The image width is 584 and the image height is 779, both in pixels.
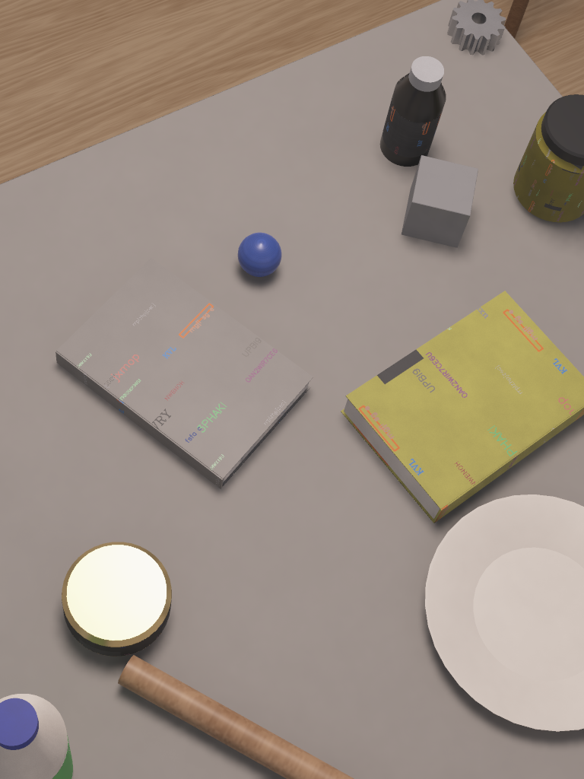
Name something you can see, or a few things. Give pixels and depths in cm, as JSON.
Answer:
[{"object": "ball", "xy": [259, 254], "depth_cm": 117.6}, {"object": "book", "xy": [468, 405], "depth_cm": 113.8}]

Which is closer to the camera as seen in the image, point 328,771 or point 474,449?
point 328,771

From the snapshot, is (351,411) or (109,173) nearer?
(351,411)

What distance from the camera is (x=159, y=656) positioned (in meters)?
1.04

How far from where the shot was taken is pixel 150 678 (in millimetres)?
1009

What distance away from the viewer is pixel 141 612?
102.1 centimetres

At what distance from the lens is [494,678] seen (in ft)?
3.46

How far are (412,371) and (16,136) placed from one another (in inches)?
56.91

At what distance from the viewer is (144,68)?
2.49 m

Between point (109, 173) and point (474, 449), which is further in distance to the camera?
point (109, 173)

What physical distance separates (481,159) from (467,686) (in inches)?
20.75

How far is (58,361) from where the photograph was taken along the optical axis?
3.748ft

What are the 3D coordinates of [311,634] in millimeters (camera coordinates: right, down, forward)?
(16, 197, 1064)

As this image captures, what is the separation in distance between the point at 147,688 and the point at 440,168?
21.22 inches

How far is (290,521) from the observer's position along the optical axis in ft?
3.63

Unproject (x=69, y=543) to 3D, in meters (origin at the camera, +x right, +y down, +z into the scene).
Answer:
(-0.181, 0.125, 1.076)

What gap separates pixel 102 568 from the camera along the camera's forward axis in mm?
1034

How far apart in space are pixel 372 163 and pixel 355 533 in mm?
382
